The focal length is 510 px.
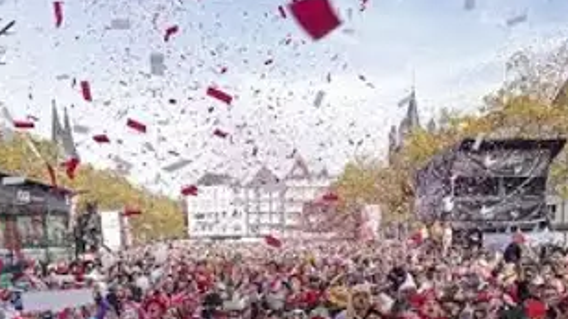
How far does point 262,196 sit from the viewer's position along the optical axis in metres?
60.3

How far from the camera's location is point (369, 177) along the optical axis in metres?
24.1

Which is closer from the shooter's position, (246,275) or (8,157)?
(246,275)

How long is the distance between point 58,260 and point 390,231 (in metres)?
15.9

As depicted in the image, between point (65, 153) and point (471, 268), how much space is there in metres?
18.8

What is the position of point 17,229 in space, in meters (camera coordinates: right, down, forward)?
(-6.21, 1.65, 11.69)

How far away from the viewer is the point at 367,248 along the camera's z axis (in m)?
14.3

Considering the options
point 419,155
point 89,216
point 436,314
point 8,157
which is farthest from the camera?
point 419,155

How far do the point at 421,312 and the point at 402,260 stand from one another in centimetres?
581

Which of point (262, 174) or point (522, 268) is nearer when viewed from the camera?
point (522, 268)

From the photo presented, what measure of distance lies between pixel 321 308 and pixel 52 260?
988cm

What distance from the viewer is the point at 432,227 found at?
550 inches

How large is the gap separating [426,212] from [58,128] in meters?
14.2

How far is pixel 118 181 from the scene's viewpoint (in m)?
20.2

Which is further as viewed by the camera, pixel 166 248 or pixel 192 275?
pixel 166 248

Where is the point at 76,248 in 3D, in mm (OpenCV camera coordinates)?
(-5348, 2302, 12926)

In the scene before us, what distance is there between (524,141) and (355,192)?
12.1 meters

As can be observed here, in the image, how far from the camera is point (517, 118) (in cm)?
1837

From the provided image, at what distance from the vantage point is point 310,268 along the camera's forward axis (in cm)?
949

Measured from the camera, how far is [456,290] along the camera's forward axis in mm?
5769

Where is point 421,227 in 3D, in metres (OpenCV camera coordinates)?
(4.06, 2.06, 15.22)

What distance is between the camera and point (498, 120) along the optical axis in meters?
18.6

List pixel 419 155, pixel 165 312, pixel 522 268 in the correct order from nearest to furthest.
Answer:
pixel 165 312, pixel 522 268, pixel 419 155
